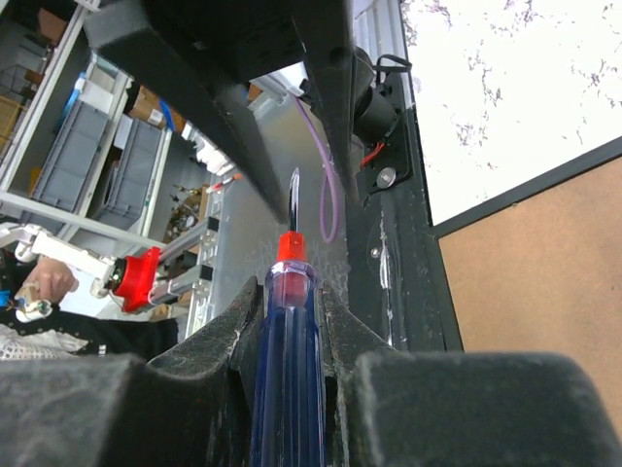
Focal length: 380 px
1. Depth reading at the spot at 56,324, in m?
0.99
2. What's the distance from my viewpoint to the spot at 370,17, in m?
0.67
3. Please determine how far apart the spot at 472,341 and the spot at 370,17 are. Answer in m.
0.58
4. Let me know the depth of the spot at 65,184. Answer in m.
1.80
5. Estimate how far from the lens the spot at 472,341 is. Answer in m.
0.35
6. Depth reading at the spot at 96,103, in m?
2.09
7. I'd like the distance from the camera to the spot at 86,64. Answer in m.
2.23
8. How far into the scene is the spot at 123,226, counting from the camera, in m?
2.07
